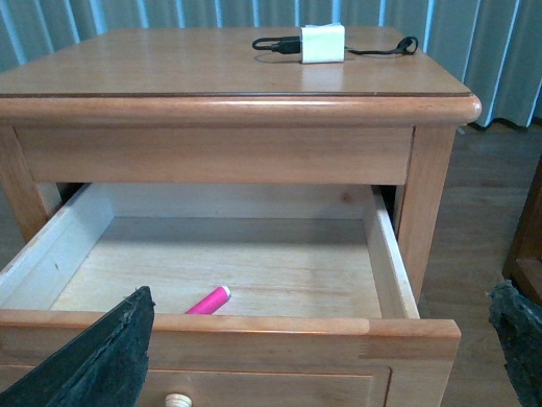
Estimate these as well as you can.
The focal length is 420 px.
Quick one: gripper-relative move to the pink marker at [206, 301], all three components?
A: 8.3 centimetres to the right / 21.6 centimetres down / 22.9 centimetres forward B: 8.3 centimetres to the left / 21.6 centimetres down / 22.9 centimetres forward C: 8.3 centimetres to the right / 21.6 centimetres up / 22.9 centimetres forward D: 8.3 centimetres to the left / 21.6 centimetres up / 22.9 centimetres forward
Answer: B
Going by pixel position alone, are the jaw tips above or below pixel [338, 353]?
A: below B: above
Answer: B
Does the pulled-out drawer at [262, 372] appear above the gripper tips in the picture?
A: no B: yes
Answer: A
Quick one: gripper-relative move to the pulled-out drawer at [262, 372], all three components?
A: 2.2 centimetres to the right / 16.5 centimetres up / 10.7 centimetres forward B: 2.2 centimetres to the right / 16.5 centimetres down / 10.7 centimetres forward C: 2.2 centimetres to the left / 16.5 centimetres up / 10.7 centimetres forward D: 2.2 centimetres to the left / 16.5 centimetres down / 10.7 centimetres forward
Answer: D
